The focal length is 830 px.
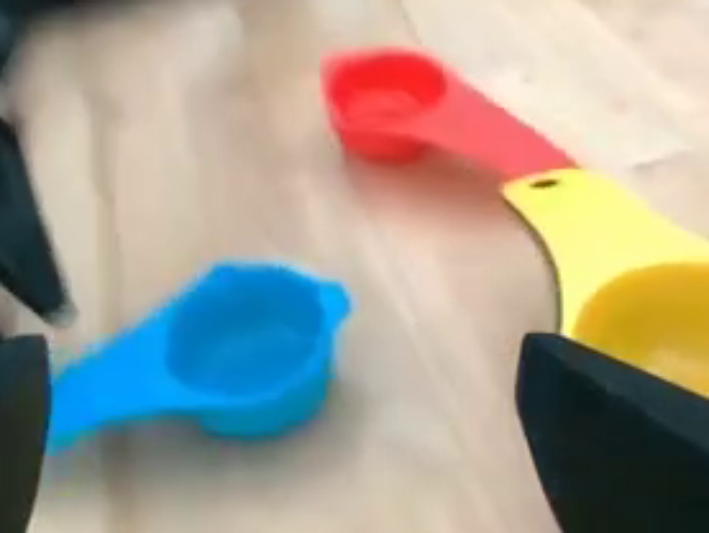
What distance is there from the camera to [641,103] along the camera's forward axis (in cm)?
41.6

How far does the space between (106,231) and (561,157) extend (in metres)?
0.213

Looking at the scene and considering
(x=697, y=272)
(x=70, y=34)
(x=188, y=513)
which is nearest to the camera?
(x=697, y=272)

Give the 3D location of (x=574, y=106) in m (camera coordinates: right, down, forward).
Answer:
(0.103, -0.078, 0.421)

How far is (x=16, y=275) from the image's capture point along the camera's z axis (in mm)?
284

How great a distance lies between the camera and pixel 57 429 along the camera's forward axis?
285 mm

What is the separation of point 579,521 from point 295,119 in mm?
365

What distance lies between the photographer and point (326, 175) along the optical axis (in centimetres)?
40.6

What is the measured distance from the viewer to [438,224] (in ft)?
1.227

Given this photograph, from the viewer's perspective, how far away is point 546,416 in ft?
0.346

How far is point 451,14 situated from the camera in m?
0.499

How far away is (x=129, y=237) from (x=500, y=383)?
187mm

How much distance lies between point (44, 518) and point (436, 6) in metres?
0.369

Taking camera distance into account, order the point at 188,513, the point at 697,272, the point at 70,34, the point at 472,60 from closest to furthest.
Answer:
the point at 697,272 → the point at 188,513 → the point at 472,60 → the point at 70,34

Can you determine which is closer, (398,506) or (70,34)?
(398,506)

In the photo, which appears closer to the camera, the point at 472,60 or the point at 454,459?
the point at 454,459

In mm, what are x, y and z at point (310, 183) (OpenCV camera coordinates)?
(-23, -41, 403)

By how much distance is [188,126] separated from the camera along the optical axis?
45.1 centimetres

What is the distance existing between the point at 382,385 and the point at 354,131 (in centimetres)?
13.2

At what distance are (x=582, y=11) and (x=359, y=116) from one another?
16.0 cm

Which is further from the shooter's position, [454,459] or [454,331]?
[454,331]

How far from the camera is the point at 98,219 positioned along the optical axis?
1.323 feet

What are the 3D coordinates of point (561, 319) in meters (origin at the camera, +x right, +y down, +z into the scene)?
(0.057, 0.014, 0.251)
